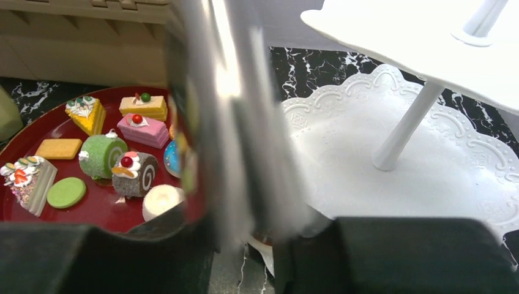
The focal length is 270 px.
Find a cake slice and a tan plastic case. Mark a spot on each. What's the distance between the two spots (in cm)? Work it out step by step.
Cake slice: pixel (85, 110), depth: about 39.7 cm
Tan plastic case: pixel (78, 41), depth: about 40.1 cm
Difference across the image: about 10.7 cm
Depth difference = 40.1 - 39.7 = 0.4 cm
Straight-line distance = sqrt(difference across the image^2 + depth difference^2) = sqrt(10.7^2 + 0.4^2) = 10.7 cm
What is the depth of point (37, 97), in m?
0.470
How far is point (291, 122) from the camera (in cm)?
25.7
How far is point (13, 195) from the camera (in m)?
0.349
